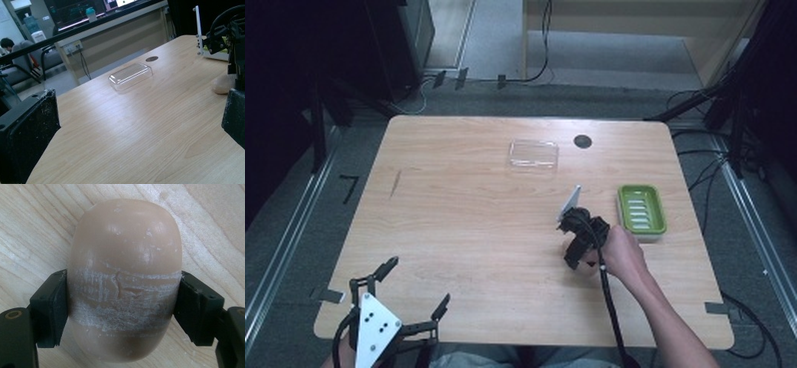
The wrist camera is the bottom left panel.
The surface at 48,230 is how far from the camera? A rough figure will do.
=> Seen from the camera, the surface at 48,230 lies at a depth of 9 cm.
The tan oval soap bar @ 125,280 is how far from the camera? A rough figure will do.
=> Seen from the camera, the tan oval soap bar @ 125,280 lies at a depth of 6 cm.
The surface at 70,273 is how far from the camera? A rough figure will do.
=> Seen from the camera, the surface at 70,273 lies at a depth of 7 cm.
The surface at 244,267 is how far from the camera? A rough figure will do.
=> Seen from the camera, the surface at 244,267 lies at a depth of 10 cm.
